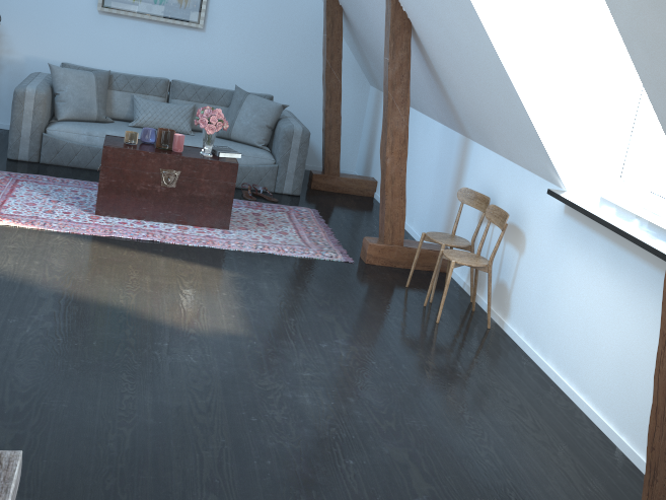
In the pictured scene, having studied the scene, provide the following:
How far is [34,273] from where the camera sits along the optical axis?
4960 mm

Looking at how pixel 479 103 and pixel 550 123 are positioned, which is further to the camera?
pixel 479 103

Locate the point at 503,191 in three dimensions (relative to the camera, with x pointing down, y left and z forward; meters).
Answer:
(-0.37, -1.07, 5.60)

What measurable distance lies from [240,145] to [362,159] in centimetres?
159

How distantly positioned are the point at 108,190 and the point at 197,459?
10.7 feet

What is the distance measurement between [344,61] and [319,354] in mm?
5017

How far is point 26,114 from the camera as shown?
727cm

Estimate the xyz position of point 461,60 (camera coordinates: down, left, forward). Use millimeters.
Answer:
(-1110, -753, 5193)

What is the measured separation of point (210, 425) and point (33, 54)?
19.0 feet

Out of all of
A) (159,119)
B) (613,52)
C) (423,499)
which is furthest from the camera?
(159,119)

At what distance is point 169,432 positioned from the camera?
353 centimetres

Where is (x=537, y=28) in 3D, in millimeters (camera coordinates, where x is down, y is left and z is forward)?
(-1121, -1038, 4473)

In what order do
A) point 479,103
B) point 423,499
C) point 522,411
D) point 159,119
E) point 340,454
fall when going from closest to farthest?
point 423,499 < point 340,454 < point 522,411 < point 479,103 < point 159,119

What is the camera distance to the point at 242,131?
795 centimetres

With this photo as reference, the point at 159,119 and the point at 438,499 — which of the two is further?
the point at 159,119

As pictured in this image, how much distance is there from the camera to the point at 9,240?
5.41 metres

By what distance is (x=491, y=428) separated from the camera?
403cm

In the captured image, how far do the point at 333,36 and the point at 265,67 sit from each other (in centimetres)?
110

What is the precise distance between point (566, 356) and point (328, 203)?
3604 mm

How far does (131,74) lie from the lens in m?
8.04

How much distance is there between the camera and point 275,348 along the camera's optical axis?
4508 millimetres

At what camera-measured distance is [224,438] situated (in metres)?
3.55

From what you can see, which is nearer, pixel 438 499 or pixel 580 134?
pixel 438 499
